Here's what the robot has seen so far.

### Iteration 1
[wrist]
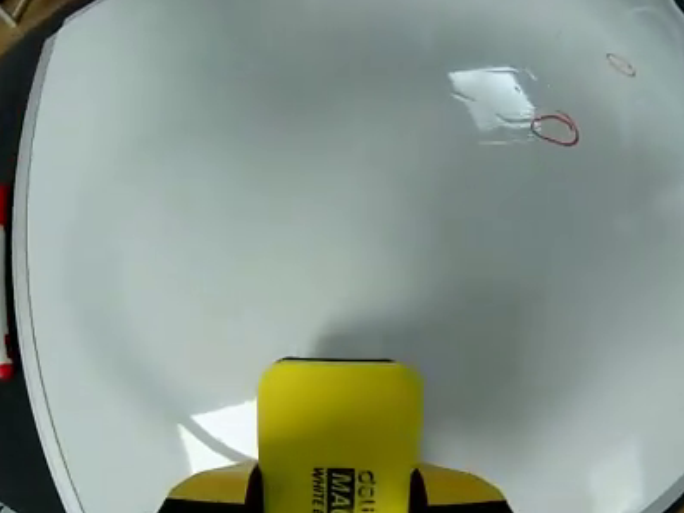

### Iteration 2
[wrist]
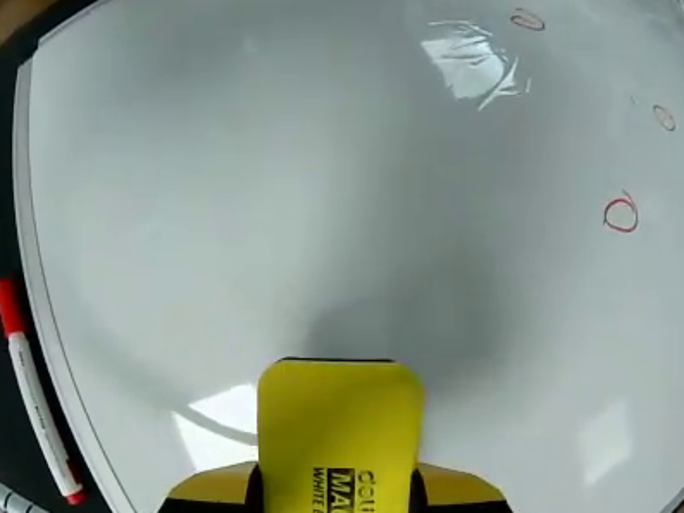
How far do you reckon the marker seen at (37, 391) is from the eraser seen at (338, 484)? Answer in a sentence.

It's about 7.6 inches.

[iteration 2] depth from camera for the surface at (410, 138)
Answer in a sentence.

It's roughly 7.3 inches from the lens.

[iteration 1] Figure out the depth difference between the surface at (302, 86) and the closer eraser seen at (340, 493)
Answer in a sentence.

It's 4.4 inches deeper.

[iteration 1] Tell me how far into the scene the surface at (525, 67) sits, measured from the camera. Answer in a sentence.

That's 8.1 inches.

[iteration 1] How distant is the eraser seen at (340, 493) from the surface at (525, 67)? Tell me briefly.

Around 10.5 inches.

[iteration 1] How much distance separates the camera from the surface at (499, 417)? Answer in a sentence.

The camera is 5.9 inches from the surface at (499, 417).

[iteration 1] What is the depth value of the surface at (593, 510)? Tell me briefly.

About 5.2 inches.

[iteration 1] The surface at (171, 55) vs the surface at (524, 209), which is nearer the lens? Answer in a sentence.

The surface at (524, 209) is nearer.

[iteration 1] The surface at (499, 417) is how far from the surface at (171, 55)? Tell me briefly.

Somewhere around 11.9 inches.

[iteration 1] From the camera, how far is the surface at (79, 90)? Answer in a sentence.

I'd estimate 8.3 inches.

